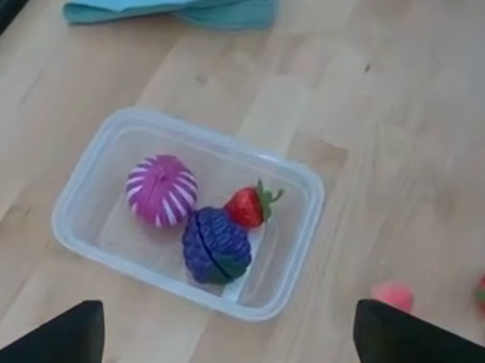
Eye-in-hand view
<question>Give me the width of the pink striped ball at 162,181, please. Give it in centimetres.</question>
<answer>5.6</answer>
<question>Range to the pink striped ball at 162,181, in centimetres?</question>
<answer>35.4</answer>
